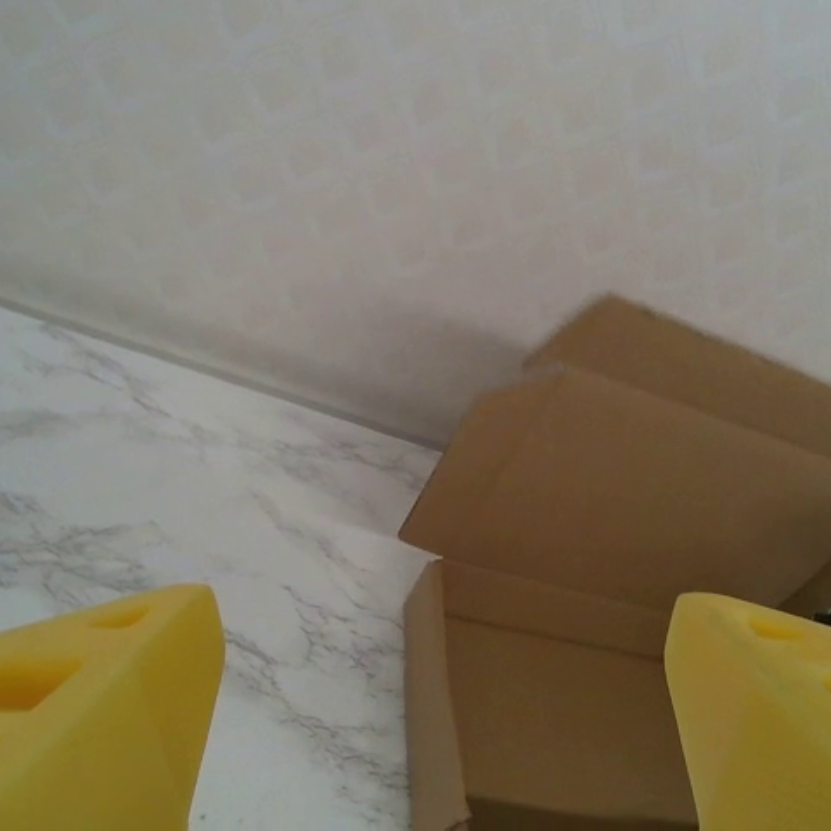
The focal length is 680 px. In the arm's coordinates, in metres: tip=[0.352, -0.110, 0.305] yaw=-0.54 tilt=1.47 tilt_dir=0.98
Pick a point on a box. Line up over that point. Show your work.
Box: pixel (660, 463)
Going straight down, the gripper lands: below the picture
Offset right in the picture ≈ 0.199 m
Offset up in the picture ≈ 0.265 m
Picture right, in the arm's axes = (cos(yaw), sin(yaw)) = (cos(-0.54), sin(-0.54)) = (0.858, -0.514)
Picture up, in the arm's axes = (-sin(yaw), cos(yaw)) = (0.514, 0.858)
Move = offset right × picture right + offset up × picture up = 0.199 × (0.858, -0.514) + 0.265 × (0.514, 0.858) = (0.307, 0.125) m
Target = tip + move = (0.352, -0.110) + (0.307, 0.125) = (0.659, 0.015) m
Length of the move = √(0.307² + 0.125²) = 0.331 m
Lined up before moving (within 0.02 m)? 0.331 ≥ 0.02, so no
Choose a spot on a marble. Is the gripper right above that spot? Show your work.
Marble: pixel (71, 471)
Going straight down, the gripper lands: below the picture
Offset right in the picture ≈ -0.136 m
Offset up in the picture ≈ 0.267 m
Picture right, in the arm's axes = (cos(yaw), sin(yaw)) = (cos(-0.54), sin(-0.54)) = (0.858, -0.514)
Picture up, in the arm's axes = (-sin(yaw), cos(yaw)) = (0.514, 0.858)
Move = offset right × picture right + offset up × picture up = -0.136 × (0.858, -0.514) + 0.267 × (0.514, 0.858) = (0.021, 0.299) m
Target = tip + move = (0.352, -0.110) + (0.021, 0.299) = (0.373, 0.189) m
Length of the move = √(0.021² + 0.299²) = 0.300 m
Lined up (within 0.02 m)? 0.300 ≥ 0.02, so no
